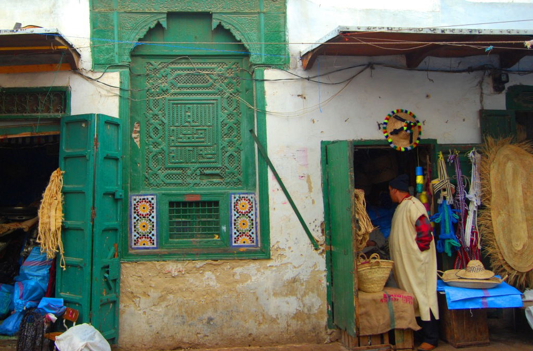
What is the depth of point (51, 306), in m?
4.570
